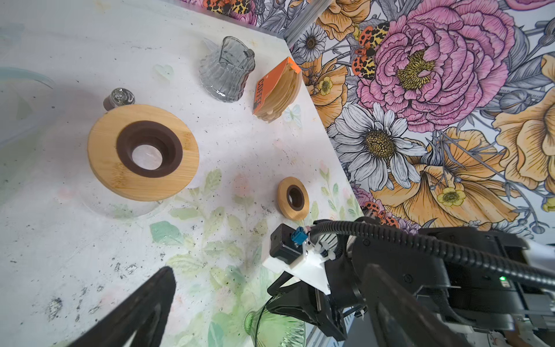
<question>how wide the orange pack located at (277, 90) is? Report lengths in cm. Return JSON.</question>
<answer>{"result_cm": 10.0}</answer>
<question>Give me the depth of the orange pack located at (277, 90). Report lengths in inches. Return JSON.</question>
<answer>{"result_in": 18.8}</answer>
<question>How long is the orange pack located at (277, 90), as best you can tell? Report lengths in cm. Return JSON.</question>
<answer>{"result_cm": 16.3}</answer>
